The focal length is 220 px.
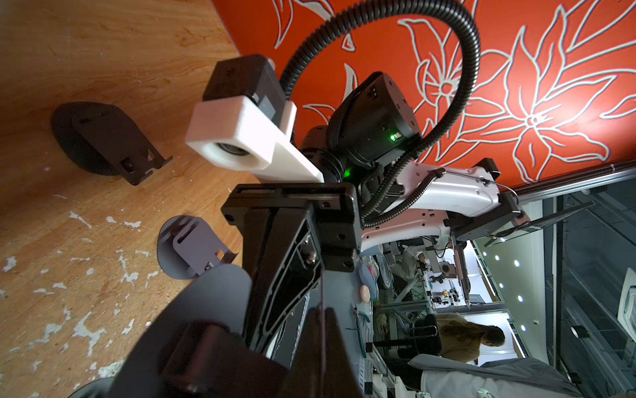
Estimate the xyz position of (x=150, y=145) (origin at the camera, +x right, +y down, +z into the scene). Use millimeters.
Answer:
(-224, -58, 291)

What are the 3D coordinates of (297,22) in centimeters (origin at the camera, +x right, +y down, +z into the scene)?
(-6.2, -41.8, 58.7)

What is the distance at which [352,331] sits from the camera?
0.720 metres

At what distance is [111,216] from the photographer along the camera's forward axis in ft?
0.810

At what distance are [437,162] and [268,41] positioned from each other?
59.9 centimetres

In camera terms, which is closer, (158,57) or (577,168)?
(158,57)

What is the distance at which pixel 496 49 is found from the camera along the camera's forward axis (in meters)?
0.530

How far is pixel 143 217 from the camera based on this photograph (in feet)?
0.899

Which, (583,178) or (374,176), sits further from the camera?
(583,178)

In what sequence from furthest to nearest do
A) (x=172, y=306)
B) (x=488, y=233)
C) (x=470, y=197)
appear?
(x=488, y=233)
(x=470, y=197)
(x=172, y=306)

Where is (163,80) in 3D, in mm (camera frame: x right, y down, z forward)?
(-250, -165, 351)

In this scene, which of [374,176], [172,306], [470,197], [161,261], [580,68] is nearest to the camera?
[172,306]

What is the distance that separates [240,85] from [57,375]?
275mm

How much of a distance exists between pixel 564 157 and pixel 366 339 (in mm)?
797

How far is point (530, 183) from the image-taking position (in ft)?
2.215

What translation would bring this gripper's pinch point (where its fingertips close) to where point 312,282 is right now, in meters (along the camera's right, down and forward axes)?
(-0.007, 0.015, 0.078)

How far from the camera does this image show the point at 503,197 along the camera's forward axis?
1.180ft

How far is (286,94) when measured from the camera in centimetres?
14.9

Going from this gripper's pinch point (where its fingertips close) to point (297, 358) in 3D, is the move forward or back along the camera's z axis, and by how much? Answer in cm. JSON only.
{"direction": "back", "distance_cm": 2.8}

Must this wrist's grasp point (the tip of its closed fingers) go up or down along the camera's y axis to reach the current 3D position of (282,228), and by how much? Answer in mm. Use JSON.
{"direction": "up", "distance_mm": 28}

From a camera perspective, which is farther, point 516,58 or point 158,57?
point 516,58

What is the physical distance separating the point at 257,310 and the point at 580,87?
835 millimetres

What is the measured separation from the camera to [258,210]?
162mm

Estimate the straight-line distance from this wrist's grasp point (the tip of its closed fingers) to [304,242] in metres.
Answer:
0.068

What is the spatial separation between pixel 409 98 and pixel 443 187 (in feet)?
1.263

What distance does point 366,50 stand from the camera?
0.587 metres

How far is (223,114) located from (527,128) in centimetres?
79.5
